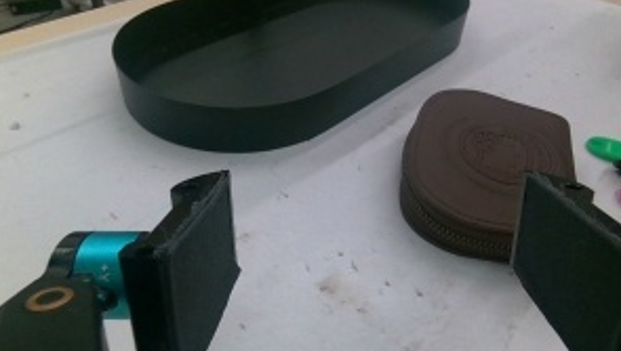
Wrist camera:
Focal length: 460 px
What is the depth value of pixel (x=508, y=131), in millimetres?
240 millimetres
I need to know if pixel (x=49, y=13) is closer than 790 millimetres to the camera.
No
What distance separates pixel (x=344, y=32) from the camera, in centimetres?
38.3 centimetres
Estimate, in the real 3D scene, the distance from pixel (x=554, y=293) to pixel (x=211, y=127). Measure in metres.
0.195 metres
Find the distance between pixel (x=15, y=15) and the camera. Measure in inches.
71.9 inches
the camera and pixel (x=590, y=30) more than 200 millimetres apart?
Yes
